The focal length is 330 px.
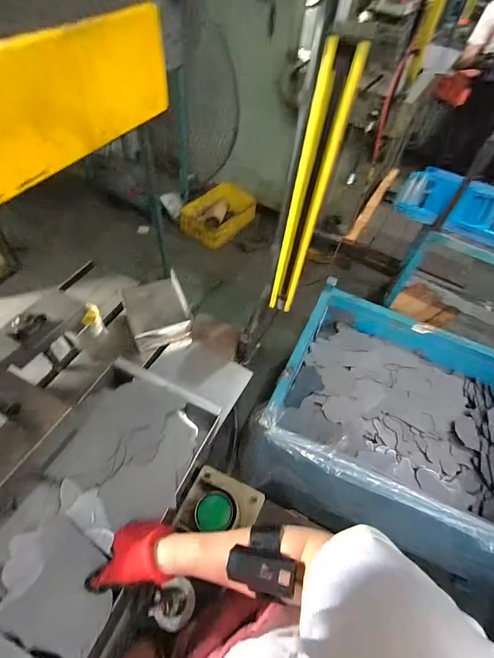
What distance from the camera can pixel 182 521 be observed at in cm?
64.0

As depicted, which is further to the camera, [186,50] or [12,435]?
[186,50]

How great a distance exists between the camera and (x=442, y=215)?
54.76 inches

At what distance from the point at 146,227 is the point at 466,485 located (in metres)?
2.46

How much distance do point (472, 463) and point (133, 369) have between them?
4.055 ft

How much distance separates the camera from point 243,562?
340 millimetres

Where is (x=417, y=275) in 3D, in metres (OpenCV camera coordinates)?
(1.103, -0.347, 2.115)

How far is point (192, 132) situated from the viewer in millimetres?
2417

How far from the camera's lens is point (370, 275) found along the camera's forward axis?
231.4 centimetres

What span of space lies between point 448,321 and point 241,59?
208.6 centimetres

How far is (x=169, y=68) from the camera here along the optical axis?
83.28 inches

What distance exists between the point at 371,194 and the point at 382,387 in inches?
70.88

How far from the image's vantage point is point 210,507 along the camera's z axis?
660 millimetres

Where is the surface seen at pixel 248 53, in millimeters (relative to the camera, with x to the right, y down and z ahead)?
(12, -1737, 2055)

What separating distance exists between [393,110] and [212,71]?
4.552 feet

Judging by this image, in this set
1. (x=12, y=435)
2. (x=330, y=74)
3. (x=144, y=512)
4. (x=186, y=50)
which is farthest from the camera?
(x=186, y=50)

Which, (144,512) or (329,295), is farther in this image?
(329,295)

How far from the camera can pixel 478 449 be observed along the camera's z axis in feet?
3.97

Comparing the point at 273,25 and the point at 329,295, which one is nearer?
the point at 329,295

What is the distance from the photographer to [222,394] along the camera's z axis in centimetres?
68.2

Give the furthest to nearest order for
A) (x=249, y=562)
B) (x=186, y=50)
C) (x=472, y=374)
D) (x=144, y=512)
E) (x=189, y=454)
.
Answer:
(x=186, y=50), (x=472, y=374), (x=189, y=454), (x=144, y=512), (x=249, y=562)

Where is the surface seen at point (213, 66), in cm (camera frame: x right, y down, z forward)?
(-22.6, -179.0, 222.4)

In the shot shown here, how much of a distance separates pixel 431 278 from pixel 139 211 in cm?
214.8
